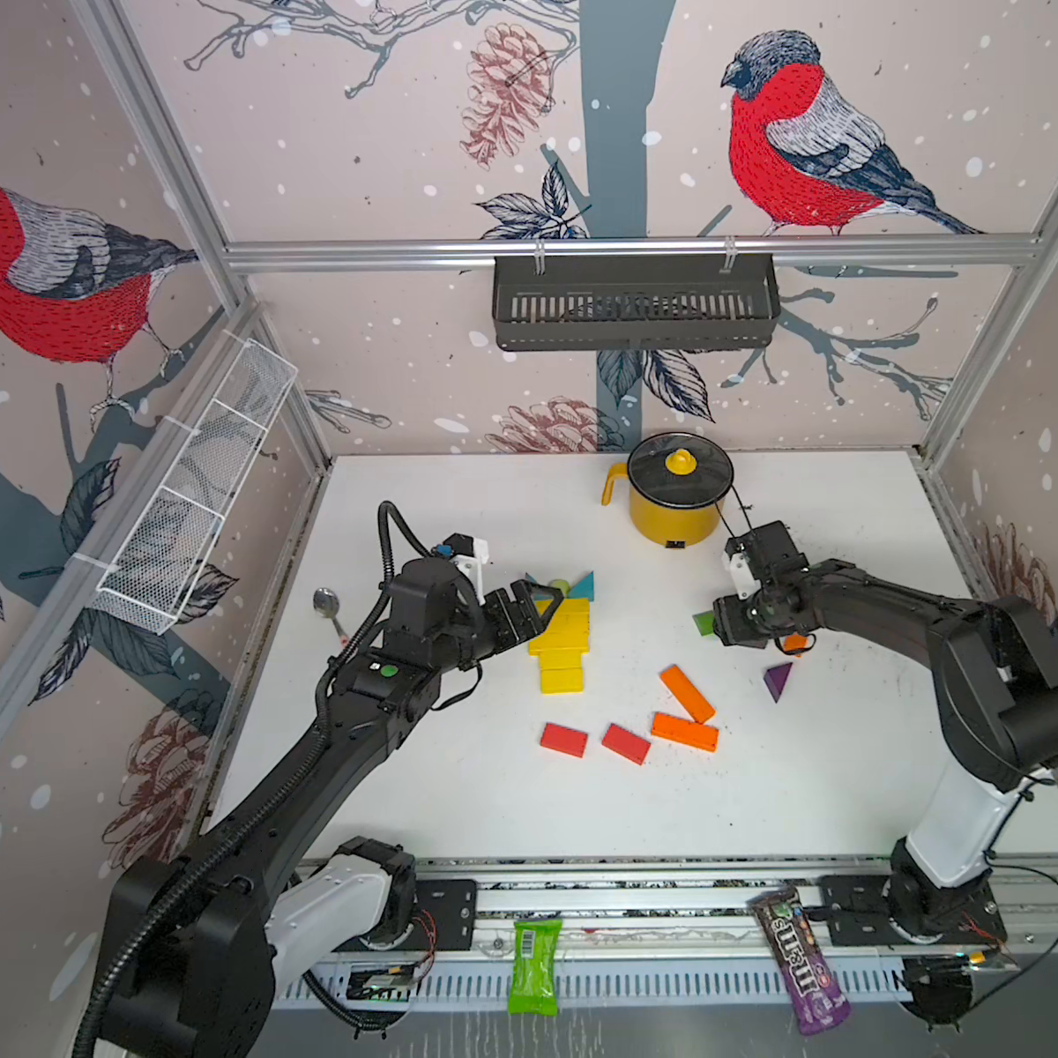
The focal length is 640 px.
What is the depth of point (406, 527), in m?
0.722
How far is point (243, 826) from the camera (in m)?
0.439
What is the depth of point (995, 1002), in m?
0.695
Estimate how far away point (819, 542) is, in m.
1.094
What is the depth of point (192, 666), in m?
0.902
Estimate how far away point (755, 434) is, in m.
1.245
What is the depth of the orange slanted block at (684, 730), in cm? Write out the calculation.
True span ~ 9.2 cm
Endpoints: (651, 720), (717, 741)
Apparent span = sqrt((717 - 651)**2 + (741 - 720)**2) = 69 px
Distance from the camera = focal length * true span / apparent span = 640 * 9.2 / 69 = 85.3 cm
